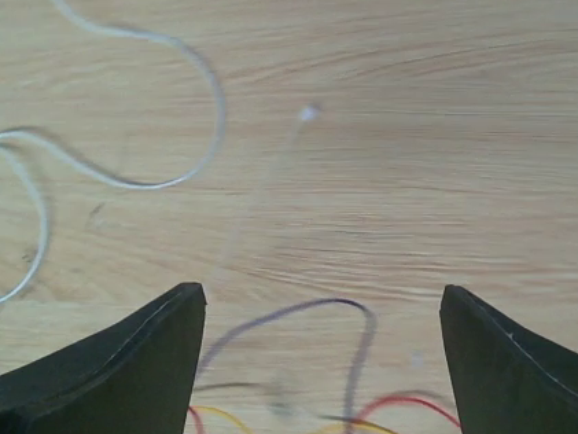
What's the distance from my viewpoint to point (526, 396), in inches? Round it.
3 in.
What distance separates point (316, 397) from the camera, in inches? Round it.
11 in.
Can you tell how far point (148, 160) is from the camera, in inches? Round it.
12 in.
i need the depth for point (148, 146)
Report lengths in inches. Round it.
12 in.
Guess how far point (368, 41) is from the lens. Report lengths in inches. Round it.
12 in.
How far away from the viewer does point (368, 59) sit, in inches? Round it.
12 in.
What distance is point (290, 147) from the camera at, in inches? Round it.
12 in.
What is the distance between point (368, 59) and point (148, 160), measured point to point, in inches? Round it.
5 in.
